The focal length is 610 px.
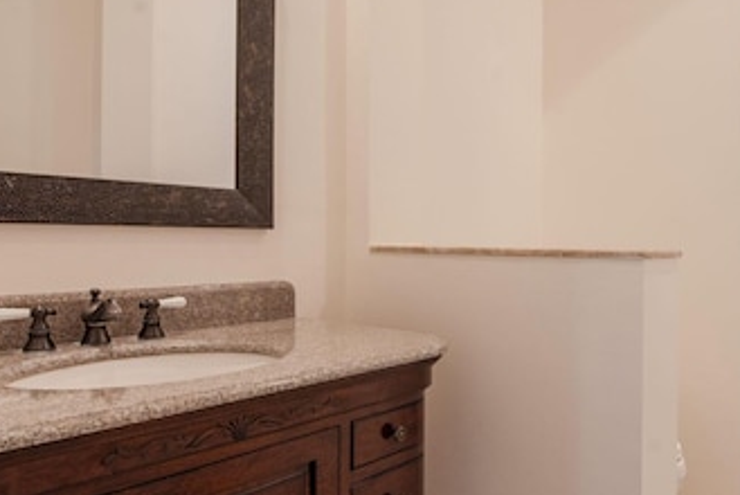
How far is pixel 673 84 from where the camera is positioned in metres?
2.28

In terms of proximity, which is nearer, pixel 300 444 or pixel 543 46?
pixel 300 444

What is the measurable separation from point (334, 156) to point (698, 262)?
1.47 metres

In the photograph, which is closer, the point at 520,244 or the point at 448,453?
the point at 448,453

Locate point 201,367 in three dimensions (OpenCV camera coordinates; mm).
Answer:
(-355, 263, 1432)

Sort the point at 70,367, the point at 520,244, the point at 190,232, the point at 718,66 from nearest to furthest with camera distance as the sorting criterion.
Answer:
the point at 70,367
the point at 190,232
the point at 718,66
the point at 520,244

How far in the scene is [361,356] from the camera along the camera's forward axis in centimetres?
123

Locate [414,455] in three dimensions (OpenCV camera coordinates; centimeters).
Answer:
(11, 46, 137)

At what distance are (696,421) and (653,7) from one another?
169 cm

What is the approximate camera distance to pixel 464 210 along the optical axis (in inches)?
90.7

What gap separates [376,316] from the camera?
1.83 m

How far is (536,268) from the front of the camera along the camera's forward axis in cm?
146

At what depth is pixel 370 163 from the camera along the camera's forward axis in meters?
1.84

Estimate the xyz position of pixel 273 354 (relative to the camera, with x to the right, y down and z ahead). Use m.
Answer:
(-0.19, 0.23, 1.36)

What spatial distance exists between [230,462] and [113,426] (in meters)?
0.23

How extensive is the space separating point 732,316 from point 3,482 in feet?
7.38

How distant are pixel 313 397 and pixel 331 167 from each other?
942mm

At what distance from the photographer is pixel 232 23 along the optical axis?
1.73 metres

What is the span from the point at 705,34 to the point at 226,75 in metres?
1.77

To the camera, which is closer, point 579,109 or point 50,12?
point 50,12

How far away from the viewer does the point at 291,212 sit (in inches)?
73.9

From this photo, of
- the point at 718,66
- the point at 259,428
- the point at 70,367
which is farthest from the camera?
the point at 718,66

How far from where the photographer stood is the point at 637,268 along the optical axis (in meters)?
1.27
